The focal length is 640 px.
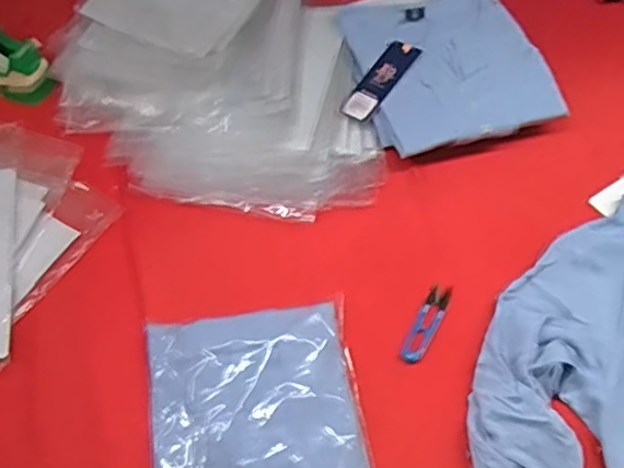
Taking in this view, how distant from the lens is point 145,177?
0.79 meters

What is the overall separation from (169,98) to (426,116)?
31.5 cm

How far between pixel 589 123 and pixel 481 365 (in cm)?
44.7

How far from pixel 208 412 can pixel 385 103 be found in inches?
17.72

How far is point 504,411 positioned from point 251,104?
1.523 ft

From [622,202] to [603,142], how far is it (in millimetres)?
150

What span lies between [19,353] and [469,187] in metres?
0.57

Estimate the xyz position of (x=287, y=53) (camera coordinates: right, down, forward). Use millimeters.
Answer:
(-37, -246, 896)

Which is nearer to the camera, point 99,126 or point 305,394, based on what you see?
point 305,394

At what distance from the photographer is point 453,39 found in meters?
0.86

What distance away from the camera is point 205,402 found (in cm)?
61.1

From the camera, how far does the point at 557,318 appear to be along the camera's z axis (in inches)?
27.60

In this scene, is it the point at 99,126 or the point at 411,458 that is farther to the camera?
the point at 99,126

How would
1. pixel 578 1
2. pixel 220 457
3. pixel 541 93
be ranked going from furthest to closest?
pixel 578 1 → pixel 541 93 → pixel 220 457

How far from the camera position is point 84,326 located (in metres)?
0.70

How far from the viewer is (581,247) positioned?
75.6 centimetres

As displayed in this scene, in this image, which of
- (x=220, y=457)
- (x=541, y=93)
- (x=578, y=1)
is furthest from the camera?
(x=578, y=1)

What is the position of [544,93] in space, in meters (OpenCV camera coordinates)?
(0.274, -0.165, 0.817)

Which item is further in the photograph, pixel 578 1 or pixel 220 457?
pixel 578 1

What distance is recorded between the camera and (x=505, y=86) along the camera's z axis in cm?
81.7

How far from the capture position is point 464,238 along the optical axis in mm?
789

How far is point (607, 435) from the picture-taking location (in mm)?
641

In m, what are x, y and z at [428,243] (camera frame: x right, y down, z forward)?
(0.136, 0.013, 0.783)
